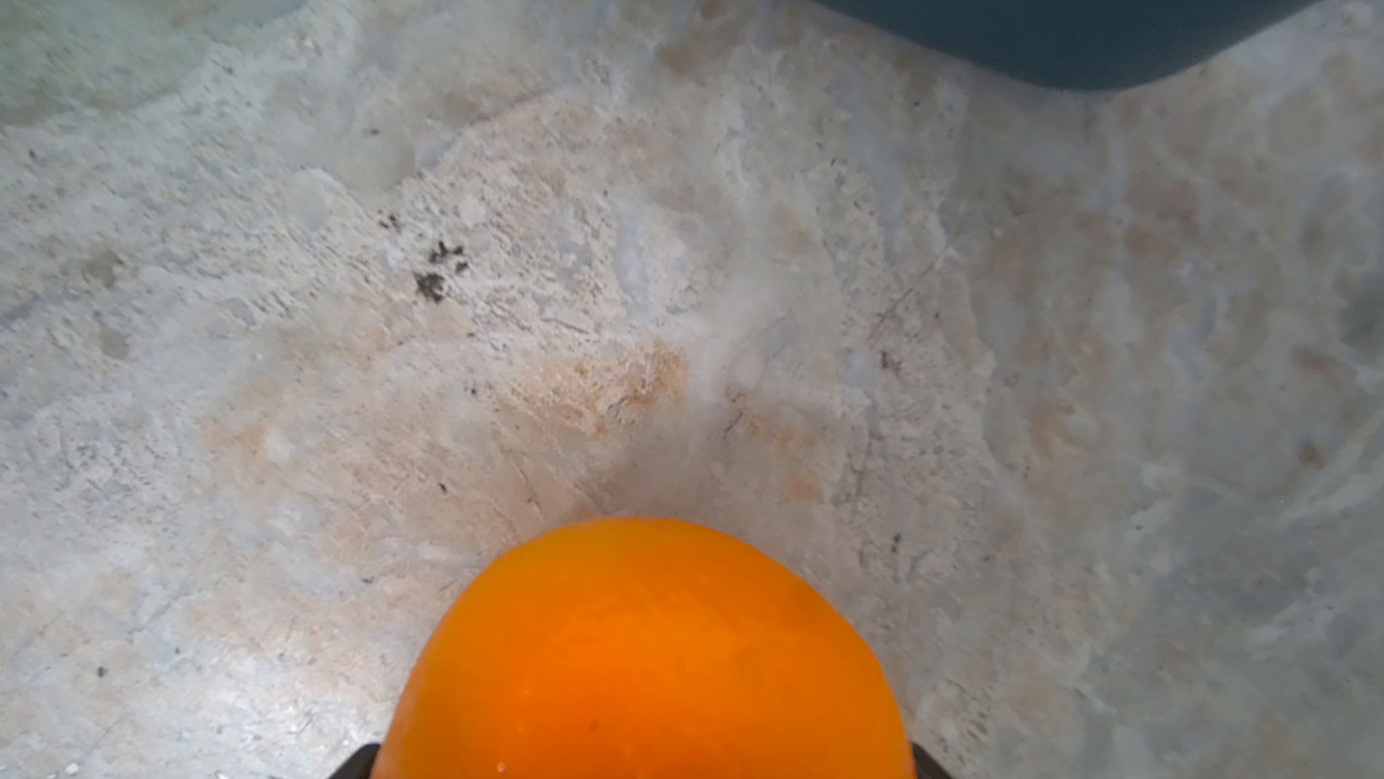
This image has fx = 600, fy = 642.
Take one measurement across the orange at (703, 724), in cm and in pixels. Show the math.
Real size ~ 6.4 cm
Edge pixels: (391, 724), (902, 724)
Apparent size = 902 - 391 = 511 px
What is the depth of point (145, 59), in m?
0.115
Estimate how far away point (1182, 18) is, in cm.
9.5
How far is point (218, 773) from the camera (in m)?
0.115
